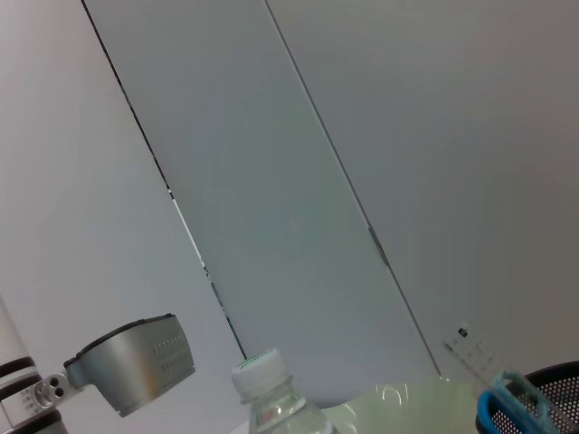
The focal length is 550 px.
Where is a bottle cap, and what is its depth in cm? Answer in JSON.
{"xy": [262, 372], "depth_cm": 31.3}
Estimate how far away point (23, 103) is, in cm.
82.2
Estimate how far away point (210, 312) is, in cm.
90.6
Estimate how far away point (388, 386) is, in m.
0.584
